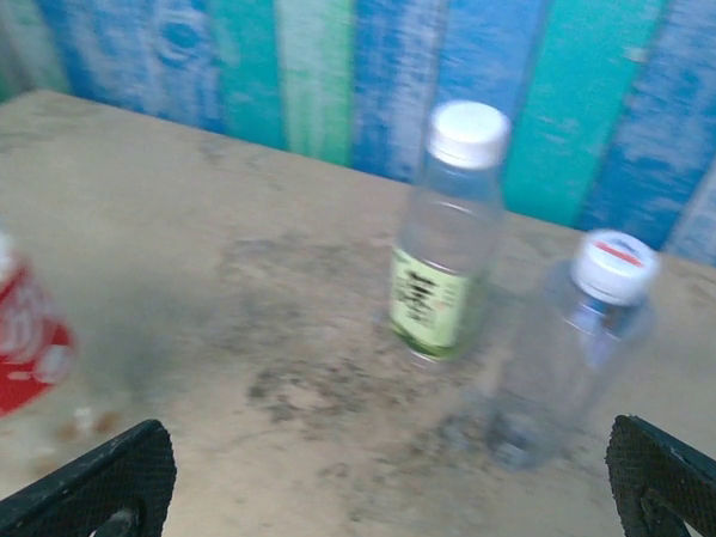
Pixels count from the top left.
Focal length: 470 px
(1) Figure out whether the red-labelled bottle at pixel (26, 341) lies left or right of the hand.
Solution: left
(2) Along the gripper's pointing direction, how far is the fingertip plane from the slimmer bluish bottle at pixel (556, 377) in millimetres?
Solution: 126
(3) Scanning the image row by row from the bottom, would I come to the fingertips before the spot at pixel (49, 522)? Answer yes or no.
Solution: no
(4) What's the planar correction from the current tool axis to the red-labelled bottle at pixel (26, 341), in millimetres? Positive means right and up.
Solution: [-172, -53]
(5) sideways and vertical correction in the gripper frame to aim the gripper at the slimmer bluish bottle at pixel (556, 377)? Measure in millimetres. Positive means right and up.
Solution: [88, -84]
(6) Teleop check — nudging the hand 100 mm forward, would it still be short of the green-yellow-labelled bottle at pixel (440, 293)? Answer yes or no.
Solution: yes
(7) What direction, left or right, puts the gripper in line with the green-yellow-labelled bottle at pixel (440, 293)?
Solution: right
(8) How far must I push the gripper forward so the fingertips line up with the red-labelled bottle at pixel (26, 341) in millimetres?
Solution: 110
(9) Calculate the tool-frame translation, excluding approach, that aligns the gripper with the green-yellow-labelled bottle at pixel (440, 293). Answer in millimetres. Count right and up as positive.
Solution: [33, -73]
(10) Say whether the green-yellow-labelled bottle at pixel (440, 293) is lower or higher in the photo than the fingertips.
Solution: higher
